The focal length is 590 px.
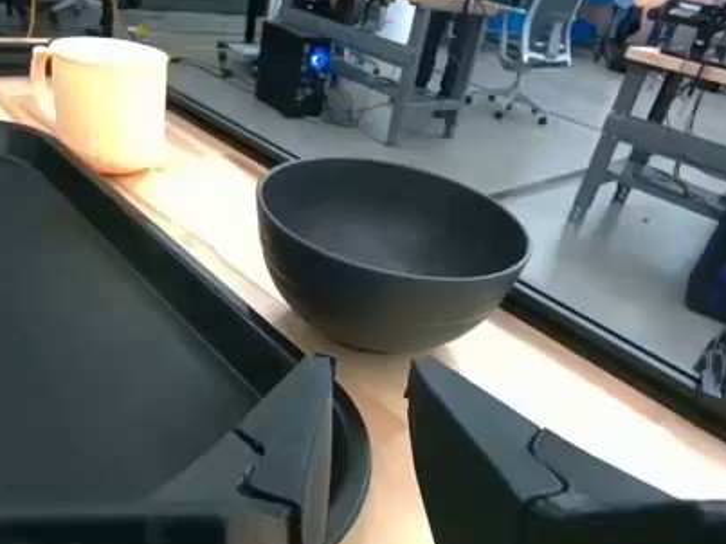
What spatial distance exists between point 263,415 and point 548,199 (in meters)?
3.18

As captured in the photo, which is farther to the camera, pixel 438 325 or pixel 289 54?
pixel 289 54

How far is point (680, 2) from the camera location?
8.990 feet

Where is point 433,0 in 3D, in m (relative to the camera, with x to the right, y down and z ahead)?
(0.368, -1.444, 3.172)

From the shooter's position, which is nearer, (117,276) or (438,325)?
(438,325)

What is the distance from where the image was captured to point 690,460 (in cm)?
30.2

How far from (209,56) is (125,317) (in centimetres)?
440.7

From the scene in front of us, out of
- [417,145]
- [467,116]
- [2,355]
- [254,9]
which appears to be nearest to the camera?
[2,355]

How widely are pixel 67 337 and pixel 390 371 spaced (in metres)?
0.16

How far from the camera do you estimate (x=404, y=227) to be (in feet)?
1.26

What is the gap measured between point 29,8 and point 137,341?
460.4 centimetres

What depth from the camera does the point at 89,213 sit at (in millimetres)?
382

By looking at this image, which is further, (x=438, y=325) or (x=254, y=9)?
(x=254, y=9)

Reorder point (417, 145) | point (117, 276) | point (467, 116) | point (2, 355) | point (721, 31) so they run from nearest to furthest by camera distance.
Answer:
point (2, 355), point (117, 276), point (721, 31), point (417, 145), point (467, 116)

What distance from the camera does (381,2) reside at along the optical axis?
3321mm

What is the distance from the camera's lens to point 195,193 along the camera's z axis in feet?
1.50

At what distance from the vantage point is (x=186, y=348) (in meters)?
0.29

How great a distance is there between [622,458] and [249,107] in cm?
353.9

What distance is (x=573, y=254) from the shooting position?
257.9 centimetres

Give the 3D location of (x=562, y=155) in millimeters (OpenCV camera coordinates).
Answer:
(1242, -725, 3754)

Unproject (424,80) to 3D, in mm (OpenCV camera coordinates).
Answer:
(360, -1150, 3567)

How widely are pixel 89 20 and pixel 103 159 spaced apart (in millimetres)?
4623

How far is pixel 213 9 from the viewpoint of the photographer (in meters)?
5.18
